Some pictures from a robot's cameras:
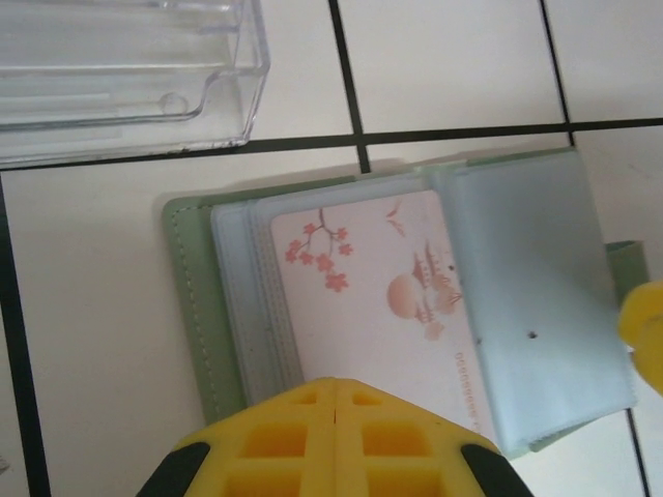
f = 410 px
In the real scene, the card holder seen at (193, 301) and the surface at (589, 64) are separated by 7.6 inches, point to point.
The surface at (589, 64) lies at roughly 7.1 inches from the camera.
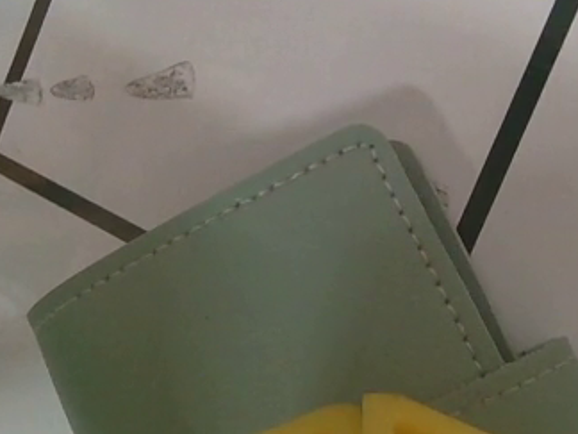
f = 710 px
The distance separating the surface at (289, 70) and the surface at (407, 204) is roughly 1.5 inches.
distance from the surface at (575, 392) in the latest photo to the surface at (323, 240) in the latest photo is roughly 1.7 inches
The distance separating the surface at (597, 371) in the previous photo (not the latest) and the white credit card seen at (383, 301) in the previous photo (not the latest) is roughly 3.9 inches.
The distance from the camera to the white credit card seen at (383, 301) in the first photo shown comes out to 4.8 inches.
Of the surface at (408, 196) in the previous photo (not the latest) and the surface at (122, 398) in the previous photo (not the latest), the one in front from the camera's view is the surface at (122, 398) in the previous photo (not the latest).
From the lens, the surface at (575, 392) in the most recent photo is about 4.1 inches away.
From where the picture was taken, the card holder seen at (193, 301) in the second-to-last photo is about 4.3 inches away.
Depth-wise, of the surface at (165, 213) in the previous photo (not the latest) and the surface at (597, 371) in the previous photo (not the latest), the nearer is the surface at (165, 213) in the previous photo (not the latest).
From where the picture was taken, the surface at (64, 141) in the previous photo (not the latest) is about 4.0 inches away.
